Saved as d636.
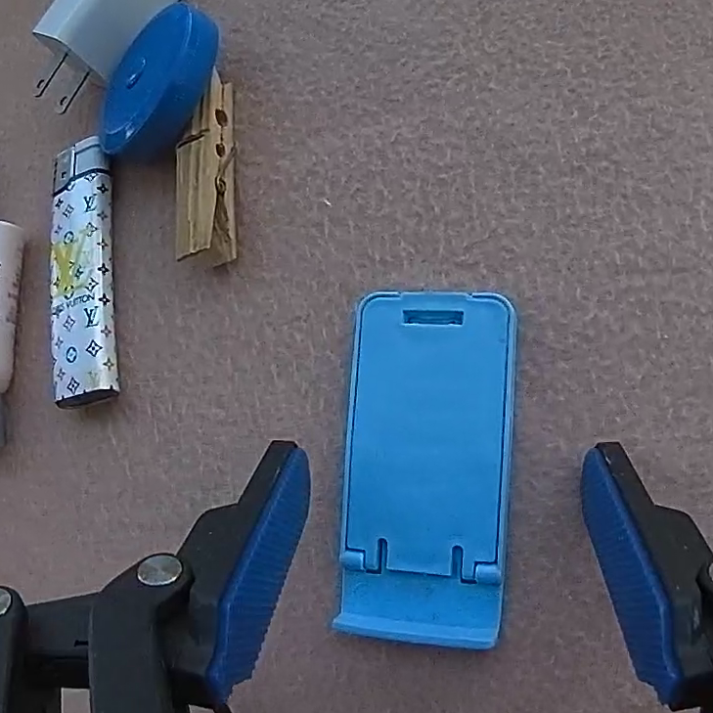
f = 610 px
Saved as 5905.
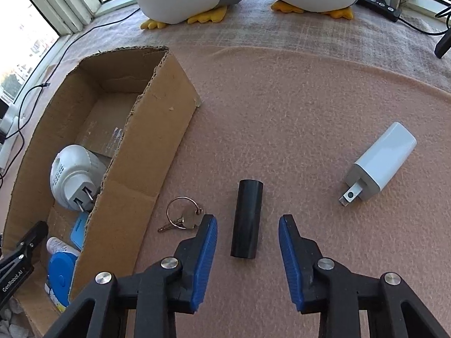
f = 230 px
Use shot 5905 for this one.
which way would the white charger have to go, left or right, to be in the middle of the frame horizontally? Left.
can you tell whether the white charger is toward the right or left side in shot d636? Left.
